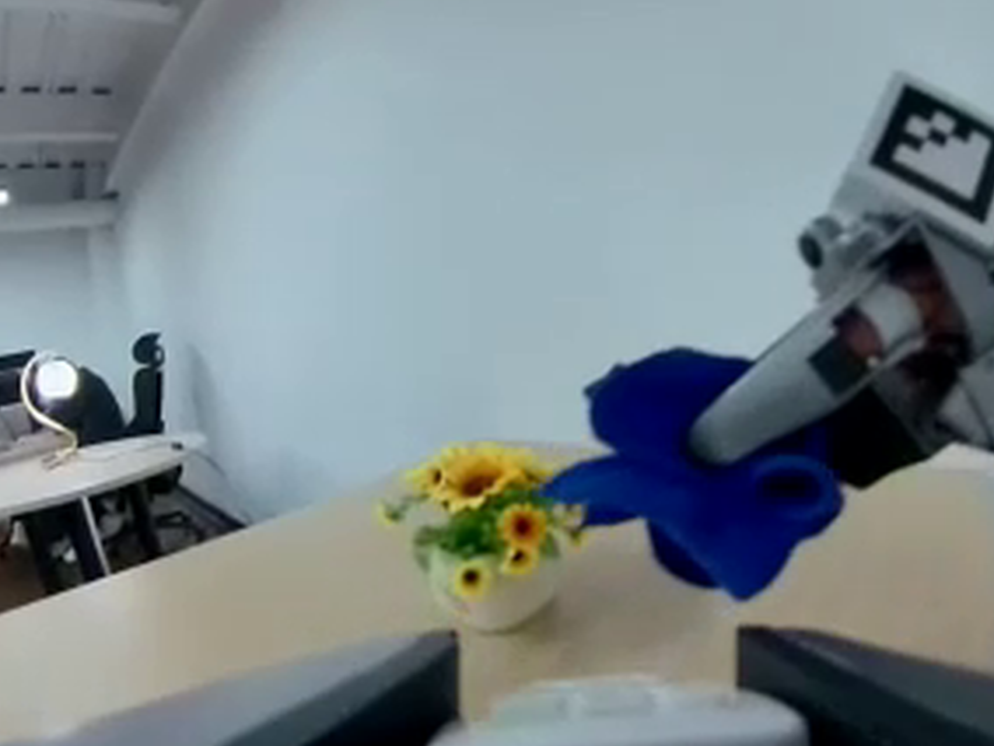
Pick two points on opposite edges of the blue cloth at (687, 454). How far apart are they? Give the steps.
Real size ≈ 10.3 cm
Edges: (588, 395), (816, 532)
Apparent size = √((816 - 588)² + (532 - 395)²) = 266 px
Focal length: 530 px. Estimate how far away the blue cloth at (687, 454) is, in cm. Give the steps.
Distance = focal length × real size / apparent size = 530 × 10.3 / 266 = 20.5 cm
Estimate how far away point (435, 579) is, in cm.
46.3
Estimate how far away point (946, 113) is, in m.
0.227
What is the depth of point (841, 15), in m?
0.625
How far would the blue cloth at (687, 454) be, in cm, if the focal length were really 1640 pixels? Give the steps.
Distance = focal length × real size / apparent size = 1640 × 10.3 / 266 = 63.5 cm
